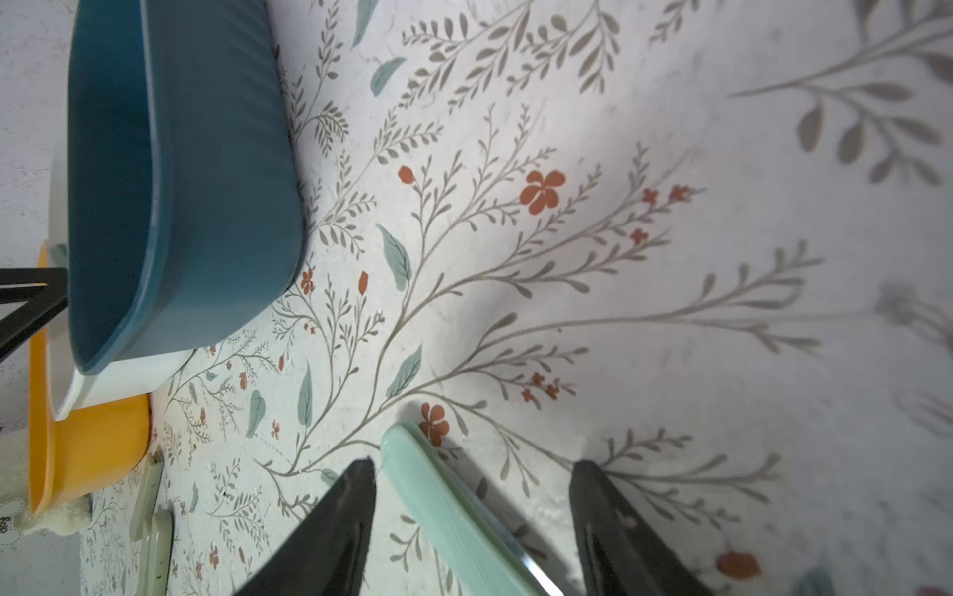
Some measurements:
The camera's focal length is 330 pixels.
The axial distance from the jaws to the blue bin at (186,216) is 6.3 cm.
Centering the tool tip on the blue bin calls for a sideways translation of 11.1 cm to the left.
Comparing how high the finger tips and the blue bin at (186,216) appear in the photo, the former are lower.
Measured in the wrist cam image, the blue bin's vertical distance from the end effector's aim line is 5.5 cm up.
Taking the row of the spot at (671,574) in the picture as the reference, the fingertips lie above it.
